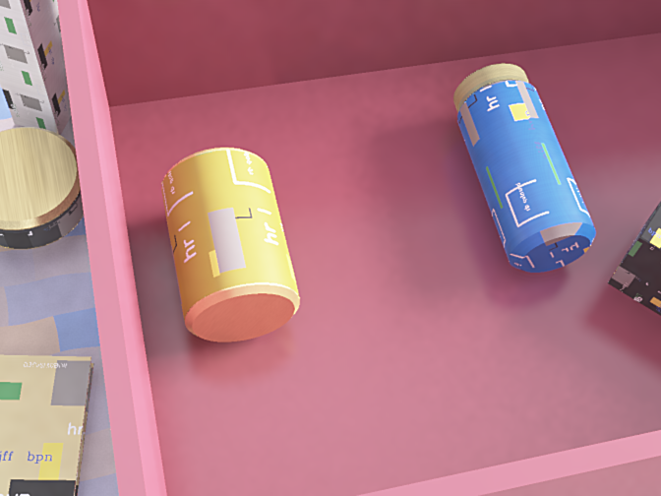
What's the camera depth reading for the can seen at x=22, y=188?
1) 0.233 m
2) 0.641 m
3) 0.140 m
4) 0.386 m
2
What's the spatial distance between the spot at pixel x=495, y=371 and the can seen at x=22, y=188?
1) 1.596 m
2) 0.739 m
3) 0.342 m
3
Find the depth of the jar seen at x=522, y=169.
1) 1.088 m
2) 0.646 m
2
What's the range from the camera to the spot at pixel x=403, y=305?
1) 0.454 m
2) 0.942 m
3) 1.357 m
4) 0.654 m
4
